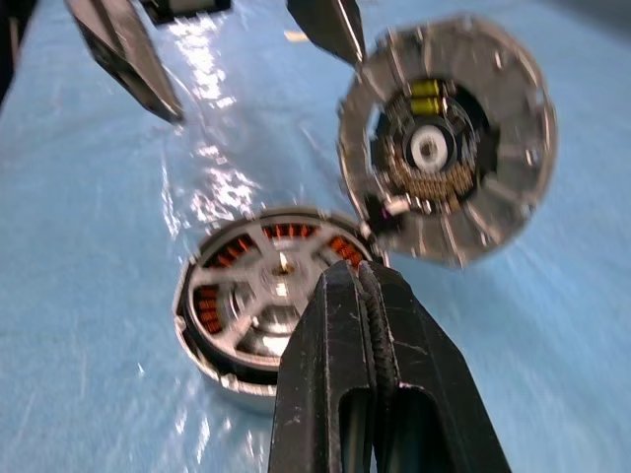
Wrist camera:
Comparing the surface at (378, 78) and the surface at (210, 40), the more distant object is the surface at (210, 40).
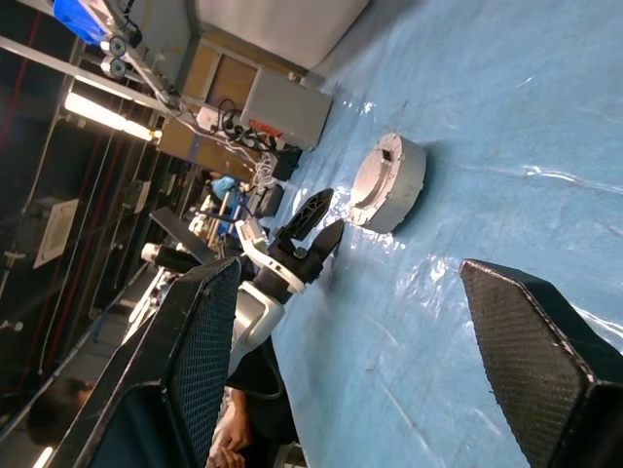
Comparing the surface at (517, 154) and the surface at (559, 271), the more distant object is the surface at (517, 154).
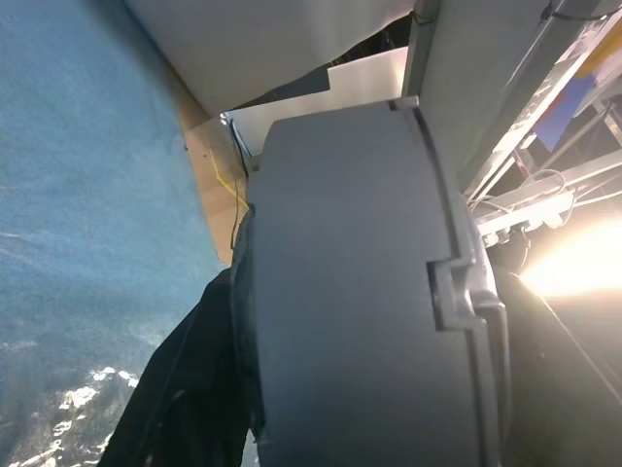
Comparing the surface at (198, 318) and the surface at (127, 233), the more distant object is the surface at (127, 233).
